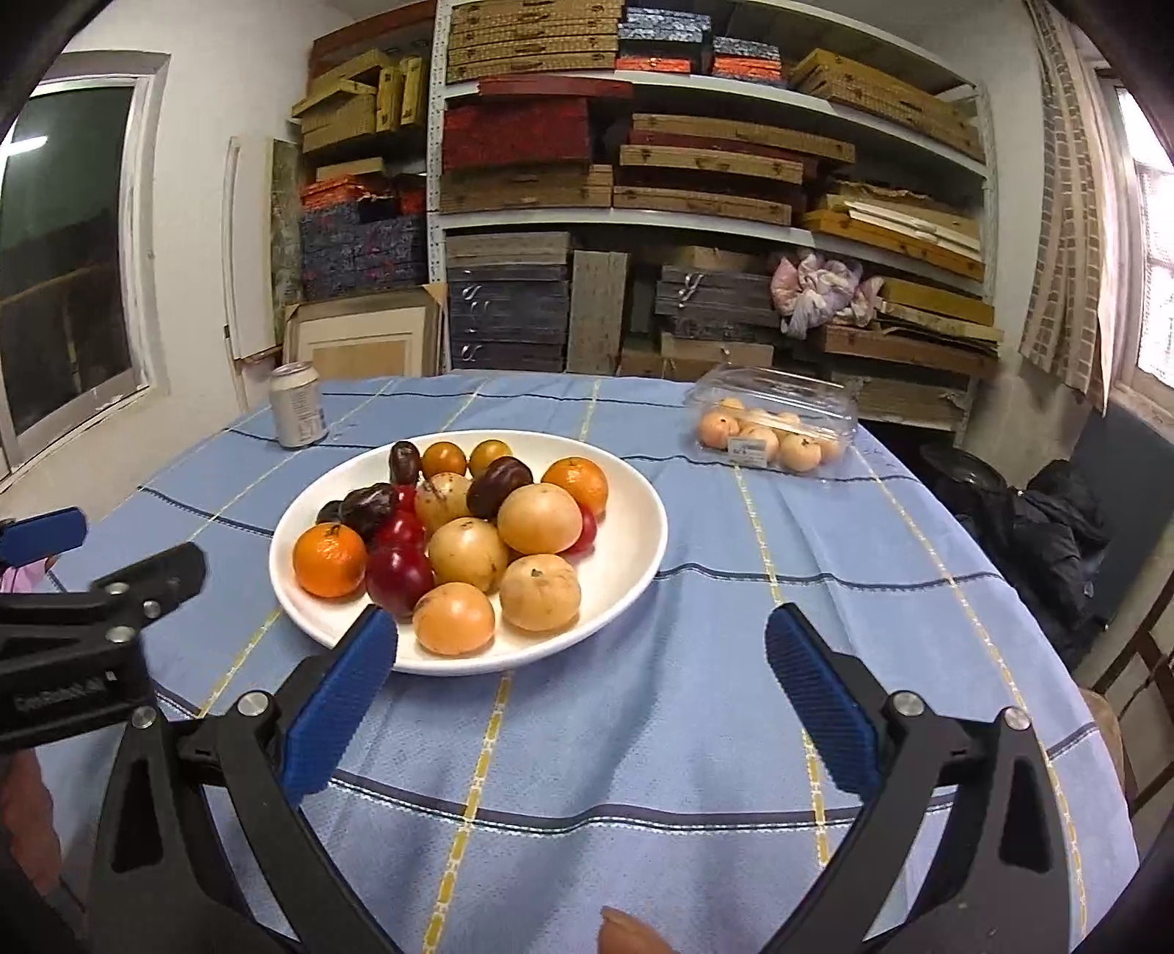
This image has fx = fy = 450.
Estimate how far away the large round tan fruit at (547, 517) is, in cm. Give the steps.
Actual span: about 4.7 cm
Edges: (497, 520), (581, 516)
Span in the image = sqrt((581 - 497)^2 + (520 - 516)^2) = 84 px
Depth = focal length * actual span / span in the image = 450 * 4.7 / 84 = 25.2 cm
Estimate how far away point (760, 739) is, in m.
0.18
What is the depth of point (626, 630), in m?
0.24
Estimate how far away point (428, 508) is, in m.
0.28
